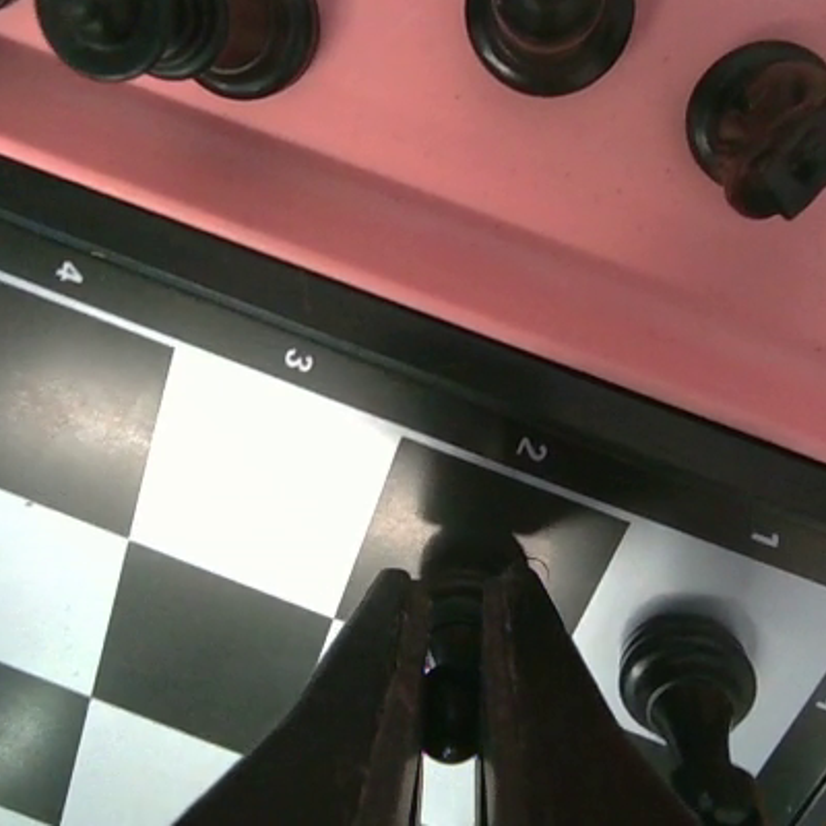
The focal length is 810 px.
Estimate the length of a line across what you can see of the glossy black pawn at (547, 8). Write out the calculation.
Actual span ~ 1.9 cm
Endpoints: (467, 8), (634, 8)
Apparent span = 634 - 467 = 167 px
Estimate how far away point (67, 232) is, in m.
0.10
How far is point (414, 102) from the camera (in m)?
0.10
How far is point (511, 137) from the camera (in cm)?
10.4
